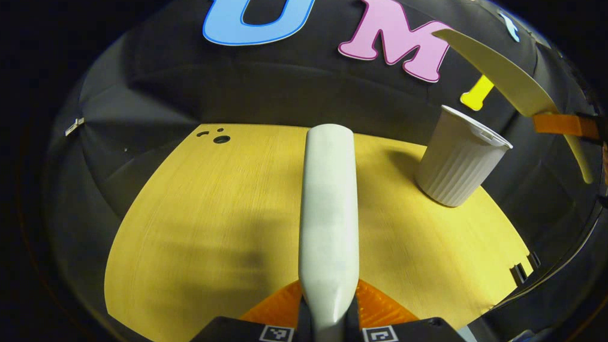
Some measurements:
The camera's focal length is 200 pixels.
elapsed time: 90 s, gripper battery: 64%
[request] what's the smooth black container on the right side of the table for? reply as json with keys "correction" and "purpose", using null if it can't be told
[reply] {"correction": "the container on the right is white and ribbed, not smooth and black", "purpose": null}
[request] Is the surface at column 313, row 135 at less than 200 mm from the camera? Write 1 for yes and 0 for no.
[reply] 1
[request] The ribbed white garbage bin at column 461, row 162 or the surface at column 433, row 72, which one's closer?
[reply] ribbed white garbage bin at column 461, row 162
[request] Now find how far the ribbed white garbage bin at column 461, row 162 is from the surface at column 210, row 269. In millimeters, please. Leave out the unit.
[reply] 582
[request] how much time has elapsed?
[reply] 90 seconds
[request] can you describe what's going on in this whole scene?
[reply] a gripper is over a yellowish wooden tabletop, with a long pale rounded object standing up in the middle of the view. a ribbed white container sits on the right side of the table, and a curved tan piece with an orange part pokes in from the right edge. behind the table is dark fabric with big colorful letters on it.
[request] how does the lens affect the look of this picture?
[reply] it's a wide fisheye-style view with curved edges and dark corners.
